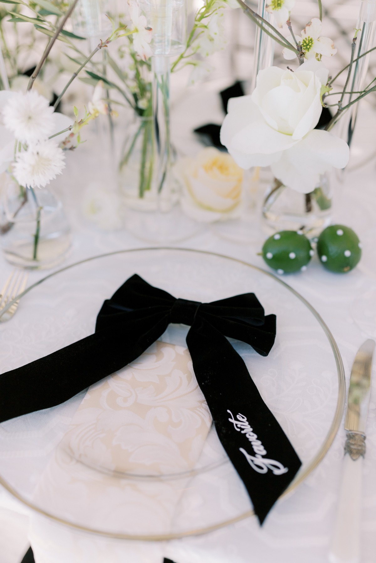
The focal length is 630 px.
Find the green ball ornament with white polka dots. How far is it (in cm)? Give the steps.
Pixel: (287, 251)
Opposite edges: (262, 253), (313, 250)
Size in the image = √((313 − 262)² + (253 − 250)²) = 51 px
True size ≈ 5.0 cm
Distance = focal length × true size ÷ size in the image = 630 × 5.0 ÷ 51 = 61.8 cm
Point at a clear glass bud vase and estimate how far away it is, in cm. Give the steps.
Pixel: (298, 208)
Opposite edges: (262, 210), (331, 206)
Size in the image = √((331 − 262)² + (210 − 206)²) = 69 px
True size ≈ 7.2 cm
Distance = focal length × true size ÷ size in the image = 630 × 7.2 ÷ 69 = 65.7 cm
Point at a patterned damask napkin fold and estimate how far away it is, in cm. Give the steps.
Pixel: (130, 446)
Opposite edges: (79, 522), (189, 356)
Size in the image = √((189 − 79)² + (522 − 356)²) = 199 px
True size ≈ 14.9 cm
Distance = focal length × true size ÷ size in the image = 630 × 14.9 ÷ 199 = 47.2 cm
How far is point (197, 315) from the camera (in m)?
0.559
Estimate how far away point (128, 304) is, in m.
0.579
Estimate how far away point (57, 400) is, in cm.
50.0
